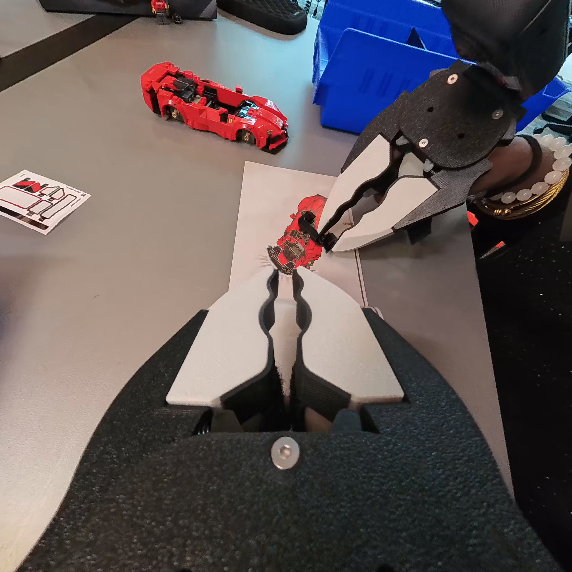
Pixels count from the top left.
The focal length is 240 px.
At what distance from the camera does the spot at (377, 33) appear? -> Approx. 39.0 cm.
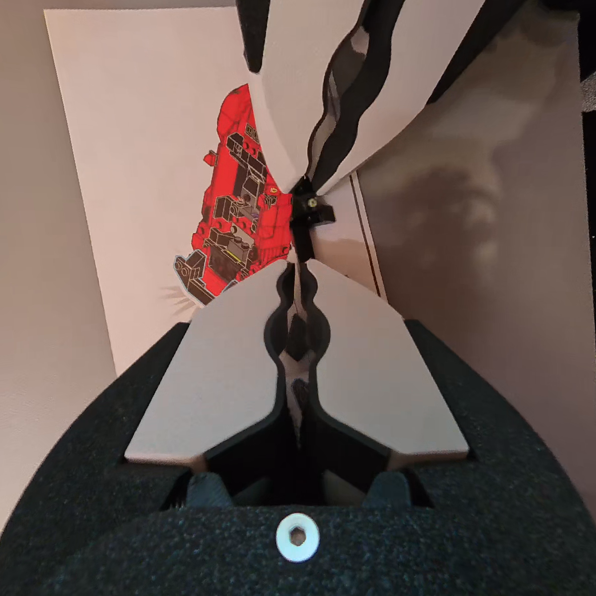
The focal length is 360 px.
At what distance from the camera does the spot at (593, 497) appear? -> Approx. 19.2 cm.
